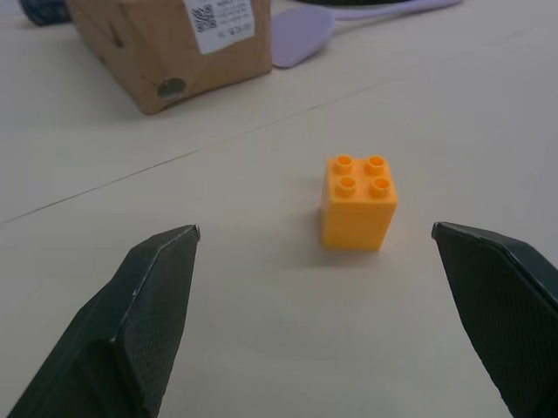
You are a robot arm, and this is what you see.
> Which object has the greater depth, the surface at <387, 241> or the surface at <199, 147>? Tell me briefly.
The surface at <199, 147>, by depth.
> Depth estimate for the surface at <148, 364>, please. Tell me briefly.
About 6.4 cm from the camera.
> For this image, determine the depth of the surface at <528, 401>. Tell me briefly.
Depth: 6.4 cm.
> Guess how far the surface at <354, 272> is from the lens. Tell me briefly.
Estimated at 17.1 cm.
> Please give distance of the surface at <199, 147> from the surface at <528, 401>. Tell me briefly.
About 22.4 cm apart.
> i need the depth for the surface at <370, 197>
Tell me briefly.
Estimated at 16.4 cm.
